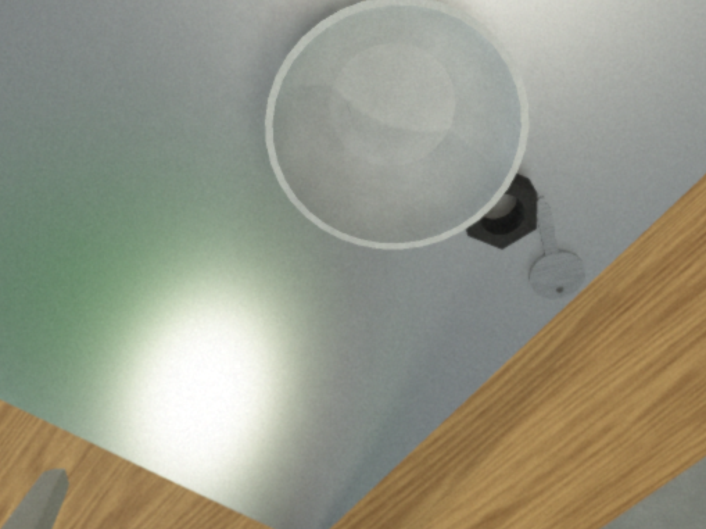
The nut near [511, 221] — depth?
[a] 32 cm
[b] 20 cm
a

Pixel [590, 476] closer than pixel [584, 293]?
[a] Yes
[b] No
b

The bowl near [397, 122]: less than 47 cm from camera?
[a] No
[b] Yes
b

Depth estimate for the key near [554, 261], please.
[a] 156 cm
[b] 72 cm
[c] 34 cm
c

Looking at this photo, what's the depth of pixel [300, 413]?
[a] 146 cm
[b] 76 cm
[c] 39 cm
[d] 20 cm
c

Where along the depth axis is pixel [179, 171], counting from the camera?
[a] 15 cm
[b] 7 cm
[c] 32 cm
[d] 3 cm
c

